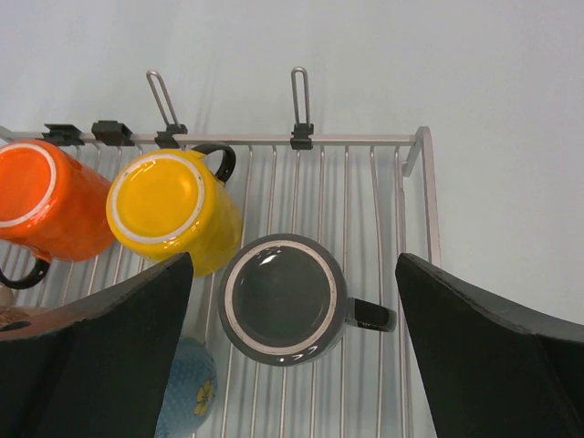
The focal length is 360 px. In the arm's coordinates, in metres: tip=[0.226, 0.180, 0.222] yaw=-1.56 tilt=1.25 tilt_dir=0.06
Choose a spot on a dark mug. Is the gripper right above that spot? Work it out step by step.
Dark mug: pixel (286, 306)
Spot straight below the gripper: (311, 291)
Error right in the image ≈ -0.015 m
Error up in the image ≈ -0.008 m
Image right, in the arm's axes = (cos(yaw), sin(yaw)) = (cos(-1.56), sin(-1.56)) = (0.011, -1.000)
Image up, in the arm's axes = (-sin(yaw), cos(yaw)) = (1.000, 0.011)
Move = error right × image right + error up × image up = -0.015 × (0.011, -1.000) + (-0.008) × (1.000, 0.011) = (-0.008, 0.015) m
Target = tip + move = (0.226, 0.180) + (-0.008, 0.015) = (0.218, 0.195) m
Length of the move = √((-0.008)² + 0.015²) = 0.017 m
Lined up (within 0.02 m)? 0.017 < 0.02, so yes
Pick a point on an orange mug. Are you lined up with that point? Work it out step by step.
Orange mug: pixel (53, 196)
Spot straight below the gripper: (311, 291)
Error right in the image ≈ -0.192 m
Error up in the image ≈ 0.074 m
Image right, in the arm's axes = (cos(yaw), sin(yaw)) = (cos(-1.56), sin(-1.56)) = (0.011, -1.000)
Image up, in the arm's axes = (-sin(yaw), cos(yaw)) = (1.000, 0.011)
Move = error right × image right + error up × image up = -0.192 × (0.011, -1.000) + 0.074 × (1.000, 0.011) = (0.072, 0.193) m
Target = tip + move = (0.226, 0.180) + (0.072, 0.193) = (0.298, 0.373) m
Length of the move = √(0.072² + 0.193²) = 0.206 m
Lined up (within 0.02 m)? 0.206 ≥ 0.02, so no
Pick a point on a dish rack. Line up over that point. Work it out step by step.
Dish rack: pixel (331, 189)
Spot straight below the gripper: (311, 291)
Error right in the image ≈ 0.011 m
Error up in the image ≈ 0.127 m
Image right, in the arm's axes = (cos(yaw), sin(yaw)) = (cos(-1.56), sin(-1.56)) = (0.011, -1.000)
Image up, in the arm's axes = (-sin(yaw), cos(yaw)) = (1.000, 0.011)
Move = error right × image right + error up × image up = 0.011 × (0.011, -1.000) + 0.127 × (1.000, 0.011) = (0.127, -0.010) m
Target = tip + move = (0.226, 0.180) + (0.127, -0.010) = (0.353, 0.170) m
Length of the move = √(0.127² + (-0.010)²) = 0.127 m
Lined up before moving (within 0.02 m)? 0.127 ≥ 0.02, so no
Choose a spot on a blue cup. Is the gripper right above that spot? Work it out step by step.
Blue cup: pixel (192, 387)
Spot straight below the gripper: (311, 291)
Error right in the image ≈ -0.087 m
Error up in the image ≈ -0.058 m
Image right, in the arm's axes = (cos(yaw), sin(yaw)) = (cos(-1.56), sin(-1.56)) = (0.011, -1.000)
Image up, in the arm's axes = (-sin(yaw), cos(yaw)) = (1.000, 0.011)
Move = error right × image right + error up × image up = -0.087 × (0.011, -1.000) + (-0.058) × (1.000, 0.011) = (-0.059, 0.086) m
Target = tip + move = (0.226, 0.180) + (-0.059, 0.086) = (0.167, 0.266) m
Length of the move = √((-0.059)² + 0.086²) = 0.104 m
Lined up (within 0.02 m)? 0.104 ≥ 0.02, so no
